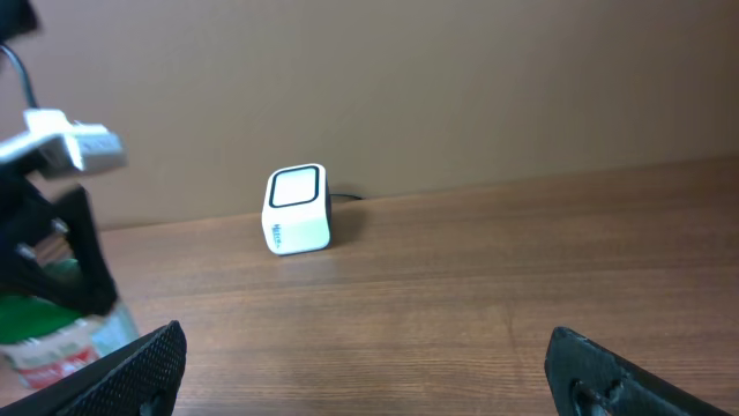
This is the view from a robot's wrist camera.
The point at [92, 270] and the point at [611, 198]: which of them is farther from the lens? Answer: point at [611, 198]
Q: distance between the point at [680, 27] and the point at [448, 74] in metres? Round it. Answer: 0.30
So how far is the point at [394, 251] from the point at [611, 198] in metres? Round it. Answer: 0.31
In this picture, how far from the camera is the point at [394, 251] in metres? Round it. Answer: 0.48
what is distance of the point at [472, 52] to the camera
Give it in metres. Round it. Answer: 0.53
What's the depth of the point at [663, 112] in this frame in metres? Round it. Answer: 0.54
